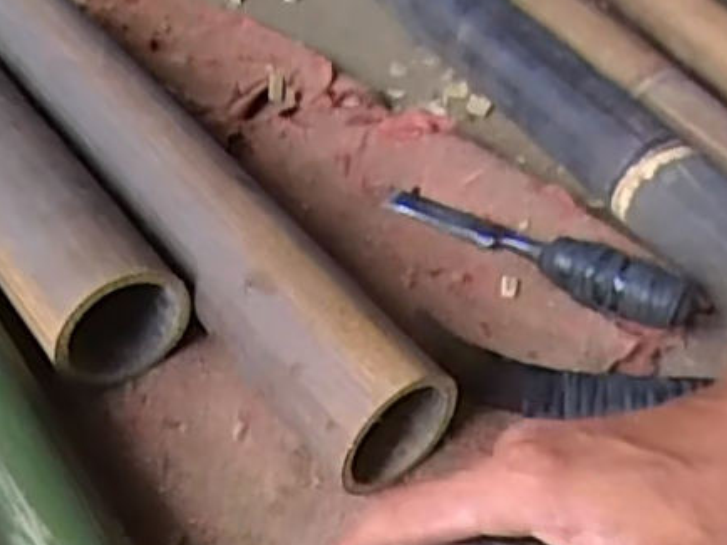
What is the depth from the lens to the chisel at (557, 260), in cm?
68.6
